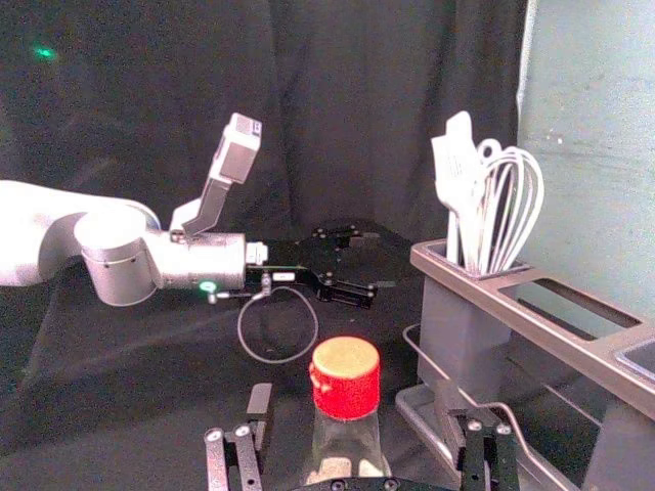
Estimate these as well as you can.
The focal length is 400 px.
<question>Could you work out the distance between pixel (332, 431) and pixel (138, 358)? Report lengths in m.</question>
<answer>0.342</answer>
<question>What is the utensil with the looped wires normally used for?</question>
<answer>Whisking or beating food</answer>
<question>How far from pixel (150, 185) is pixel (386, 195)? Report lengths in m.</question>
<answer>0.488</answer>
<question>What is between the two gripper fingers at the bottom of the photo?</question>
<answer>A clear bottle with a red cap is between the gripper fingers.</answer>
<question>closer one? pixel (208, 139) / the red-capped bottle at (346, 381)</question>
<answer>red-capped bottle at (346, 381)</answer>
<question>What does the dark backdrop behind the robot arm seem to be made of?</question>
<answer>It seems to be made of fabric.</answer>
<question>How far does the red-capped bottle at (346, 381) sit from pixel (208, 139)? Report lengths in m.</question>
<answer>0.672</answer>
